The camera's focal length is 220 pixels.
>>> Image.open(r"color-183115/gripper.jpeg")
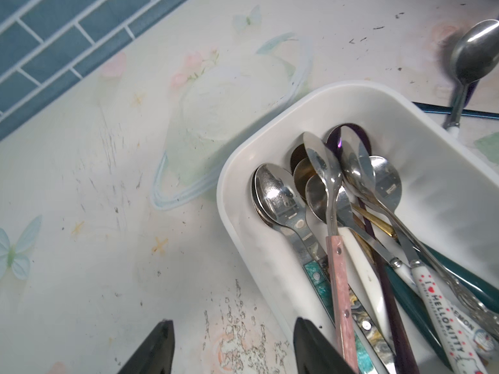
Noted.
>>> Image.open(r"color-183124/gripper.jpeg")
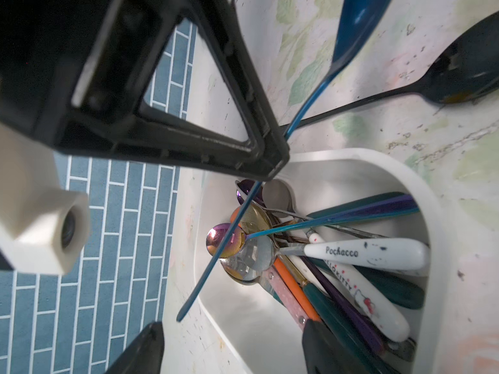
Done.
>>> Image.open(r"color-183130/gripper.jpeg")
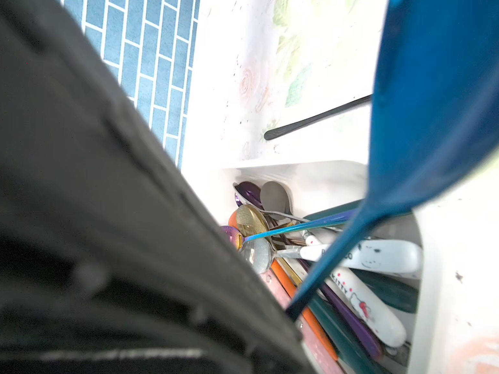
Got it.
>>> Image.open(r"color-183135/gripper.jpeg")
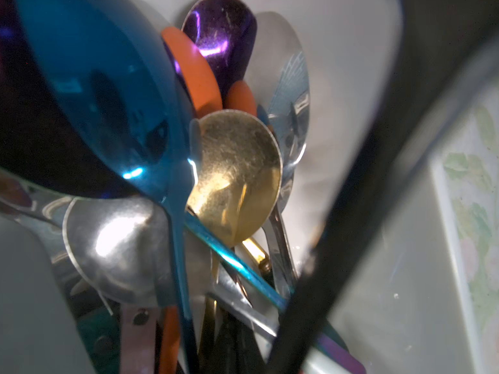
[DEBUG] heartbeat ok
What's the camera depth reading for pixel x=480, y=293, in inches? approximately 8.5 in
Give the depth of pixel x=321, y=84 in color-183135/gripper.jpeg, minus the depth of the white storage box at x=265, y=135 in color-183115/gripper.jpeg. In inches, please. -2.8 in
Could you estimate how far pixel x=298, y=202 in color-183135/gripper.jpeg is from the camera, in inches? approximately 4.9 in
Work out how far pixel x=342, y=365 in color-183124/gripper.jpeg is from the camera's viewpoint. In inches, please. approximately 2.5 in
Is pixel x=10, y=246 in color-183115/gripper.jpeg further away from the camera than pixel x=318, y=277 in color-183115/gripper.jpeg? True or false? true
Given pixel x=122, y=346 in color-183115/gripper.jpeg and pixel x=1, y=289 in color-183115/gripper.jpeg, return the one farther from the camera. pixel x=1, y=289 in color-183115/gripper.jpeg
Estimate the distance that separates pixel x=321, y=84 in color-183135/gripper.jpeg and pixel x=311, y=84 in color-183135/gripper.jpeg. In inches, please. approximately 0.3 in
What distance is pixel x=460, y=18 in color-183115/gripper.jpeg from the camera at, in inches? approximately 10.2 in
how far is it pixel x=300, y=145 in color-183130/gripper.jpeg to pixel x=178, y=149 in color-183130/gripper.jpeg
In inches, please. approximately 17.9 in
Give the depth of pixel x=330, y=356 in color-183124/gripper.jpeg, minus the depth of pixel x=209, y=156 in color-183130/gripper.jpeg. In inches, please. -14.0 in
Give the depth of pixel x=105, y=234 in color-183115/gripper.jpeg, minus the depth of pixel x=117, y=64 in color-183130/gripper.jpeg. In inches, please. -10.1 in
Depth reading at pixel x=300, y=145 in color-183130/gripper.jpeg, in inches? approximately 9.1 in
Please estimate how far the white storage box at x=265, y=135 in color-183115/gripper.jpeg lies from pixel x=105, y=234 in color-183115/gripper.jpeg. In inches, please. approximately 9.5 in
